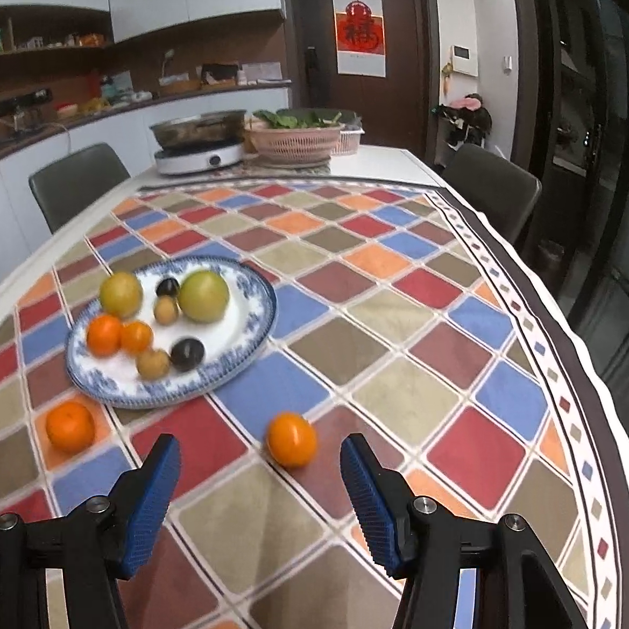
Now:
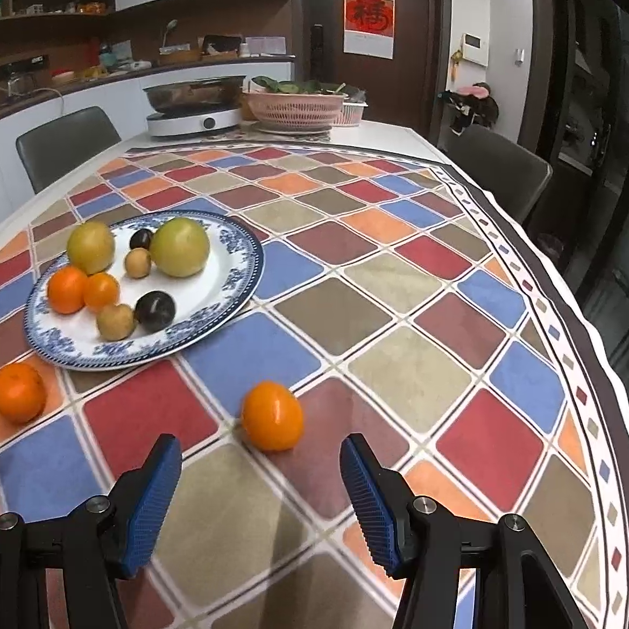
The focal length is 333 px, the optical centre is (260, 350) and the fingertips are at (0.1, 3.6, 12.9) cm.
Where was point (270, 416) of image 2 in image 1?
[289, 439]
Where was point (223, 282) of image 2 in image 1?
[242, 326]
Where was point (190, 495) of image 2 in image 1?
[227, 506]
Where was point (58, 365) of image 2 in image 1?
[104, 402]
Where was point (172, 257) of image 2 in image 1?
[198, 306]
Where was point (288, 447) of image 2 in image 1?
[304, 463]
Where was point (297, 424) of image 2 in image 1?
[311, 445]
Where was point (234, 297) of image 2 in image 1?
[254, 340]
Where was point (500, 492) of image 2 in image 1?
[484, 493]
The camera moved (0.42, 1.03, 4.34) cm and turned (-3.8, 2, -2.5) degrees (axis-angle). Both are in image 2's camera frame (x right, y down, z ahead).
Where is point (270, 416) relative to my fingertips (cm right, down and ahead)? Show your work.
In image 1: (289, 439)
Lens distortion: small
Corrected for the turn = (289, 439) rotated by (3.8, -2, 2.5) degrees = (274, 416)
Parallax in x = 274 - 270 = 4 px, too small to triangulate
Depth ≈ 15.6 cm
Right of the camera = (x - centre x) × depth / focal length = (270 - 260) × 15.6 / 333 = 0.5 cm
Down from the camera = (y - centre y) × depth / focal length = (416 - 350) × 15.6 / 333 = 3.1 cm
Offset = (right, down, depth) - fingertips = (0.5, 3.1, 15.6) - (0.1, 3.6, 12.9) = (0.4, -0.5, 2.7) cm
If I closed now, would that point be between the fingertips? no
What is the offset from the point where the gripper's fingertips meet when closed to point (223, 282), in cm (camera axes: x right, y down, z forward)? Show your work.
In image 1: (242, 326)
Lens distortion: small
Corrected for the turn = (242, 326) rotated by (3.8, -2, 2.5) degrees = (232, 303)
Parallax in y = 303 - 282 = 21 px
Pixels from centre = 303 - 350 = -47 px
Depth = (focal length × move down - pixels from centre × move ahead) / parallax = (333 × 1.03 - (-47) × 4.34) / 21 = (342.99 - (-203.98)) / 21 = 546.97 / 21 = 26.0 cm
Right of the camera = (x - centre x) × depth / focal length = (223 - 260) × 26.0 / 333 = -2.9 cm
Down from the camera = (y - centre y) × depth / focal length = (282 - 350) × 26.0 / 333 = -5.3 cm
Offset = (right, down, depth) - fingertips = (-2.9, -5.3, 26.0) - (0.1, 3.6, 12.9) = (-3.0, -8.9, 13.1) cm
If I closed now, would that point be between the fingertips? no
